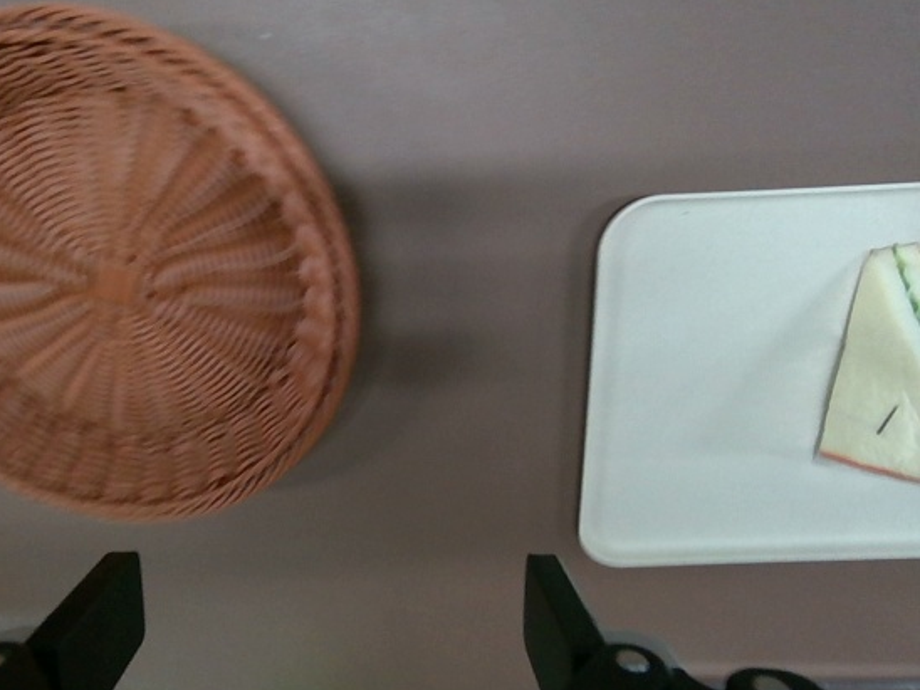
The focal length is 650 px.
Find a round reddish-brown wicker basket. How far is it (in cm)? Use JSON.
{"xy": [101, 257], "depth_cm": 39.0}
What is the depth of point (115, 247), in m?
0.387
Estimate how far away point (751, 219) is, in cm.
37.9
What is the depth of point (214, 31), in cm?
35.0
